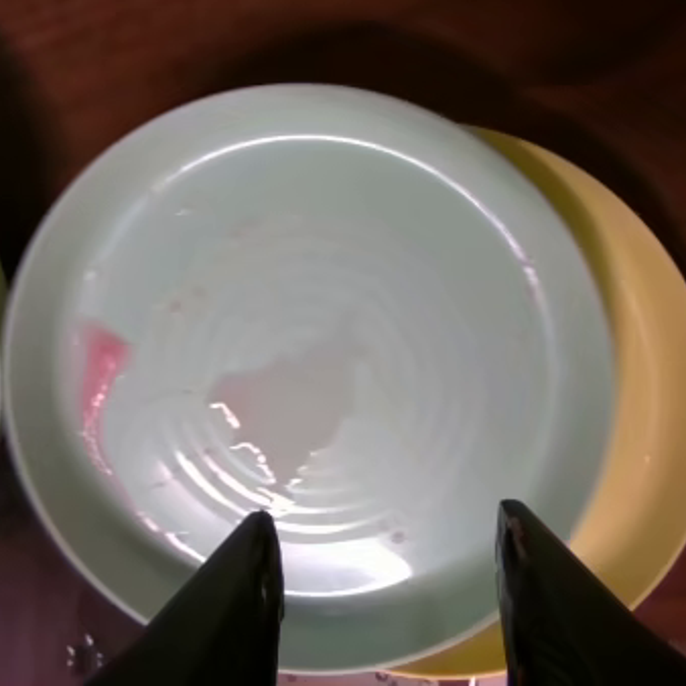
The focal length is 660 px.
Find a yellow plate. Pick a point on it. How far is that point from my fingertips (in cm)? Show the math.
Where the fingertips would meet: at (368, 559), depth ~ 9.5 cm
Yellow plate: at (664, 413), depth ~ 20.5 cm
Ahead = object depth - fingertip depth = 20.5 - 9.5 = 11.0 cm
Right of the fingertips ~ 9.2 cm
Down from the fingertips ~ -0.5 cm
Distance = sqrt(ahead**2 + right**2 + down**2) = sqrt(11.0**2 + 9.2**2 + (-0.5)**2) = 14.3 cm
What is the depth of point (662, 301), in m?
0.20
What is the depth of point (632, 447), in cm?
21.0
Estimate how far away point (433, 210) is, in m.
0.19
